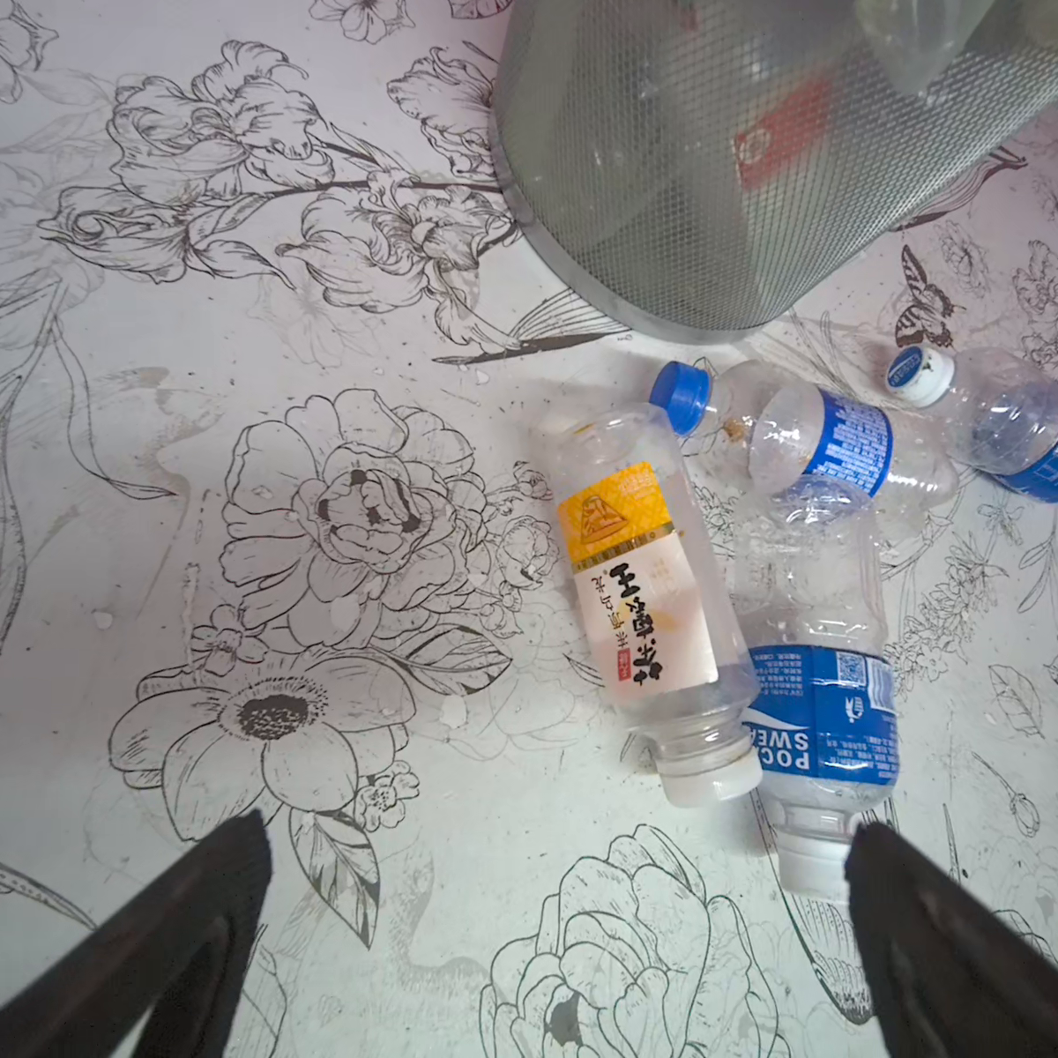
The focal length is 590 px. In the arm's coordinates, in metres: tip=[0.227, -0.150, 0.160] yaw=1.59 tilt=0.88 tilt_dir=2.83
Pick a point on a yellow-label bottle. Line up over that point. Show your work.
Yellow-label bottle: at (643, 604)
Where the gripper would land: (414, 794)
Offset right in the picture ≈ 0.080 m
Offset up in the picture ≈ 0.067 m
Picture right, in the arm's axes = (cos(yaw), sin(yaw)) = (cos(1.59), sin(1.59)) = (-0.019, 1.000)
Picture up, in the arm's axes = (-sin(yaw), cos(yaw)) = (-1.000, -0.019)
Move = offset right · picture right + offset up · picture up = 0.080 · (-0.019, 1.000) + 0.067 · (-1.000, -0.019) = (-0.069, 0.079) m
Target = tip + move = (0.227, -0.150) + (-0.069, 0.079) = (0.158, -0.071) m
Distance to move = √((-0.069)² + 0.079²) = 0.105 m
Lined up to begin with (within 0.02 m)? 0.105 ≥ 0.02, so no
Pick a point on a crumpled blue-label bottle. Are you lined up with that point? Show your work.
Crumpled blue-label bottle: at (823, 679)
Where the gripper would land: (414, 794)
Offset right in the picture ≈ 0.153 m
Offset up in the picture ≈ 0.040 m
Picture right, in the arm's axes = (cos(yaw), sin(yaw)) = (cos(1.59), sin(1.59)) = (-0.019, 1.000)
Picture up, in the arm's axes = (-sin(yaw), cos(yaw)) = (-1.000, -0.019)
Move = offset right · picture right + offset up · picture up = 0.153 · (-0.019, 1.000) + 0.040 · (-1.000, -0.019) = (-0.043, 0.152) m
Target = tip + move = (0.227, -0.150) + (-0.043, 0.152) = (0.184, 0.002) m
Distance to move = √((-0.043)² + 0.152²) = 0.158 m
Lined up (within 0.02 m)? 0.158 ≥ 0.02, so no
